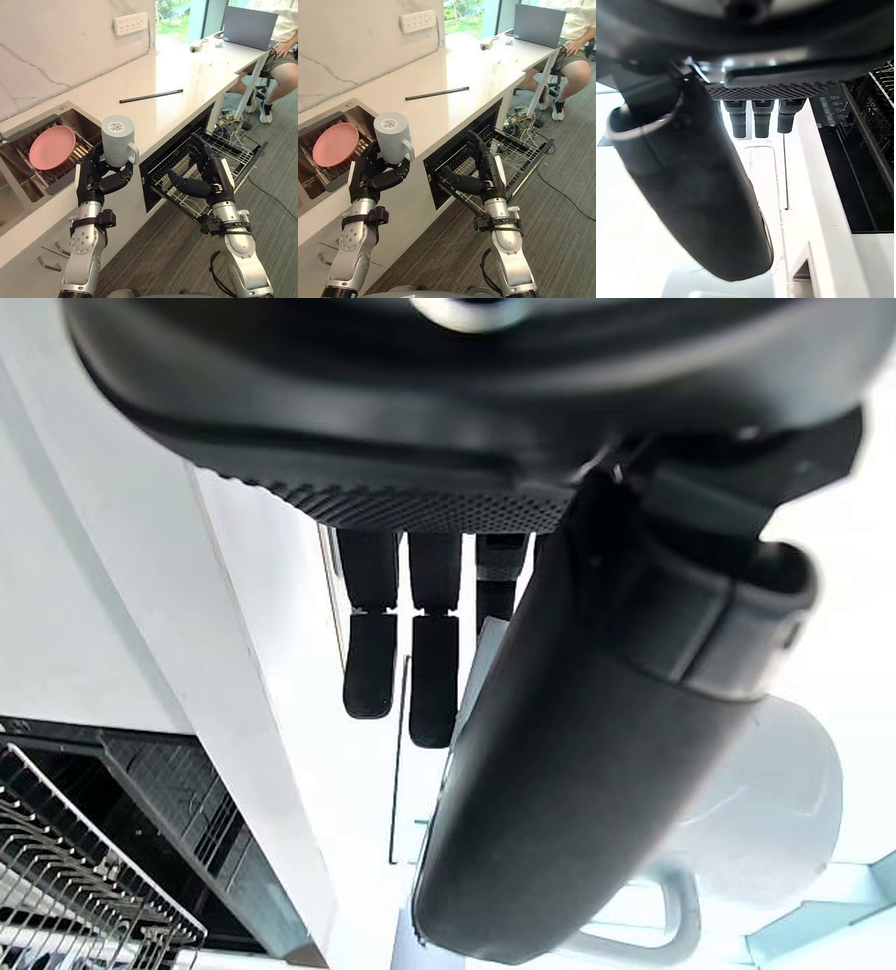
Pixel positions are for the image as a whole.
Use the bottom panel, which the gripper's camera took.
In this image, the depth of point column 764, row 890 is roughly 5.1 inches.
Along the camera's viewing axis, point column 550, row 922 is 2.6 inches out.
Judging by eye, the cup located at column 763, row 825 is 5.1 inches from the camera.
Depth-wise, of point column 650, row 869 and point column 28, row 330, the nearer is point column 28, row 330.
